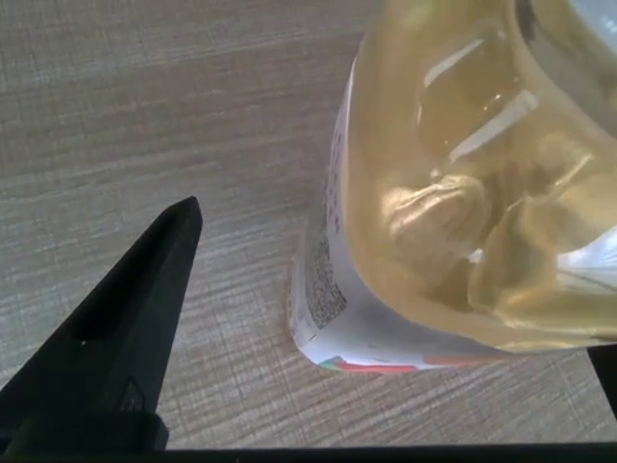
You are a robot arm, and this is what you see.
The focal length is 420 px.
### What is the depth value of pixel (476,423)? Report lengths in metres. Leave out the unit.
0.187

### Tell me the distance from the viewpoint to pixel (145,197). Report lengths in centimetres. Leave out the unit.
19.9

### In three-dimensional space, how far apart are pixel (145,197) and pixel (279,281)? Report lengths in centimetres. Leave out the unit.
7.4

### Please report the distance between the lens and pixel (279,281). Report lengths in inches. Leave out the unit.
7.8

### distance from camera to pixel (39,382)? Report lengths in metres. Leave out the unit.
0.069

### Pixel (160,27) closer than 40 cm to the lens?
Yes.

